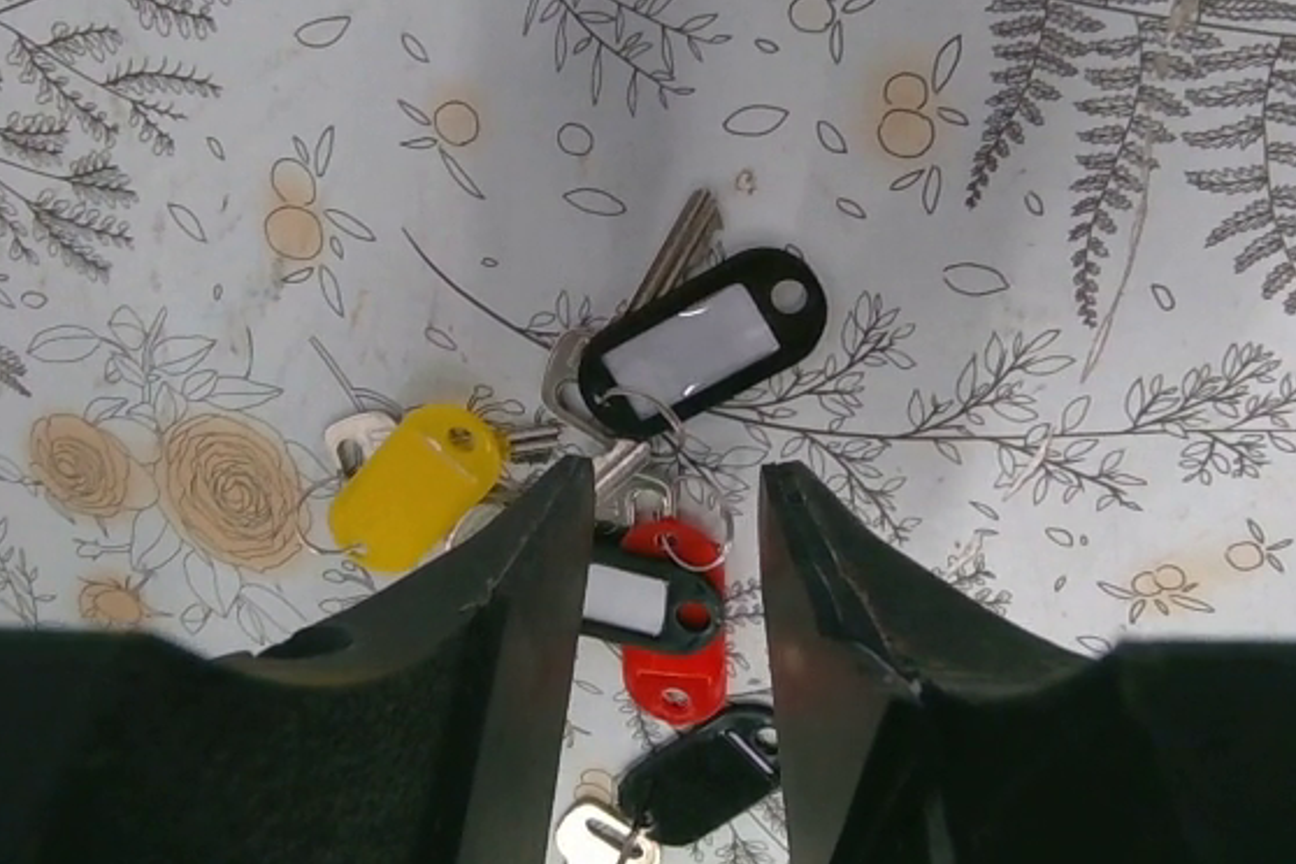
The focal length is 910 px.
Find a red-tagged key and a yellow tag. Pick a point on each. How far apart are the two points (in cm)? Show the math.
Red-tagged key: at (679, 688), depth ~ 18.8 cm
Yellow tag: at (433, 472), depth ~ 18.0 cm
Difference in the image plane ~ 6.7 cm
Depth difference = 18.8 - 18.0 = 0.8 cm
Straight-line distance = sqrt(difference in the image plane**2 + depth difference**2) = sqrt(6.7**2 + 0.8**2) = 6.7 cm
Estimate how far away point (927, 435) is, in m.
0.161
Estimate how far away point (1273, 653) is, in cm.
3.4
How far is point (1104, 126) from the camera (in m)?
0.138
